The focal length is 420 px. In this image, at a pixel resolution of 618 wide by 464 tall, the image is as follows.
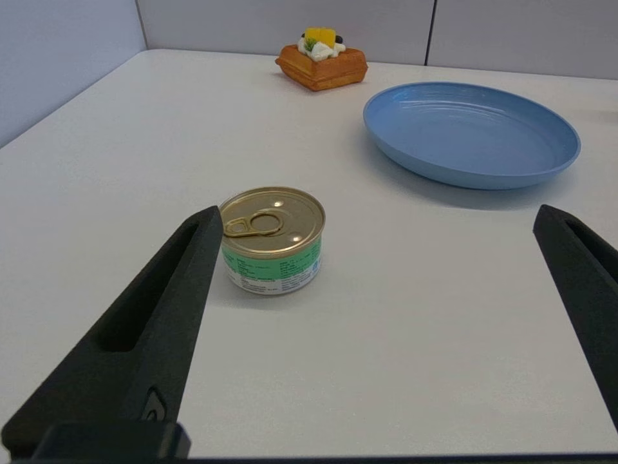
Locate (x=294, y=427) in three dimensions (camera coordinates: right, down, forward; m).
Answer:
(-0.006, 0.089, 0.189)

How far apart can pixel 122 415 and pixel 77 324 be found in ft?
0.66

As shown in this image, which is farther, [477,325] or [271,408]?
[477,325]

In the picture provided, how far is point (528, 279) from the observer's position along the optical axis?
0.26m

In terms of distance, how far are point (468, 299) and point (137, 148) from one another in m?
0.32

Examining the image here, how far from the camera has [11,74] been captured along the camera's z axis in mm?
412

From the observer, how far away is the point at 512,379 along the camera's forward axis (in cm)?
20.1

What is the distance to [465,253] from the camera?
10.89 inches

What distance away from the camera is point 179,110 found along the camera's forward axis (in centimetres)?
46.2

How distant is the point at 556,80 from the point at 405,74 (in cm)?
21.7

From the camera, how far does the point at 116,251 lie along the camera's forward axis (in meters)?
0.29

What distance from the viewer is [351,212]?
0.32 metres

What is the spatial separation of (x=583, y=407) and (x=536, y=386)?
2.3 cm

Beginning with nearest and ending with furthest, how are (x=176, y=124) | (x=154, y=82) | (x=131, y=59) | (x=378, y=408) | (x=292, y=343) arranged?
(x=378, y=408), (x=292, y=343), (x=176, y=124), (x=154, y=82), (x=131, y=59)

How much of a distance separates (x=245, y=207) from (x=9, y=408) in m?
0.15

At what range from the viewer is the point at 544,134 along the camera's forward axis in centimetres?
39.1

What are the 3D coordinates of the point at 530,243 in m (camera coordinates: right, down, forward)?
(0.159, 0.009, 0.282)

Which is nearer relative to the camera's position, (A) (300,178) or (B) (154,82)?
(A) (300,178)

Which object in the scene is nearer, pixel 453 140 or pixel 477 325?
pixel 477 325

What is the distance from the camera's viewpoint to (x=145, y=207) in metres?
0.32

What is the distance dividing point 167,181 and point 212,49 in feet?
1.15

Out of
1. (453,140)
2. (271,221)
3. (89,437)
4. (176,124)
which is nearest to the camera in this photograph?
(89,437)

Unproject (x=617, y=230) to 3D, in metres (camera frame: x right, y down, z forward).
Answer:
(0.235, -0.001, 0.292)
